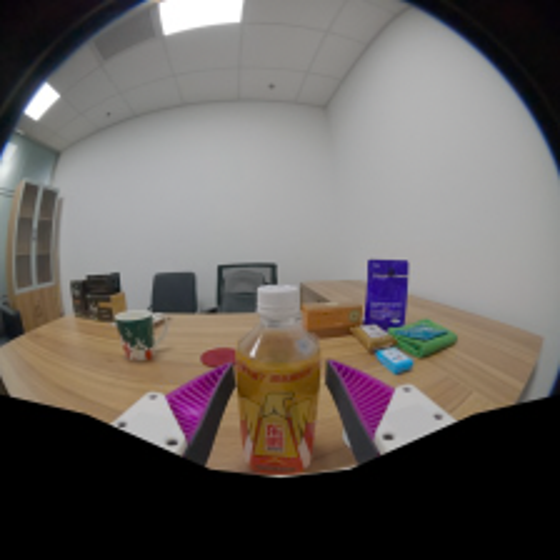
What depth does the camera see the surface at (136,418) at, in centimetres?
6.0cm
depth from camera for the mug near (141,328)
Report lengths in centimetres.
35.2cm
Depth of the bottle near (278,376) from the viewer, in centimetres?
12.3cm
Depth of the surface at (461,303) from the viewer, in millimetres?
647mm
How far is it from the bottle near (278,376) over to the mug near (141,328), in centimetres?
35.7cm
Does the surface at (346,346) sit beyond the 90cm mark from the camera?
no
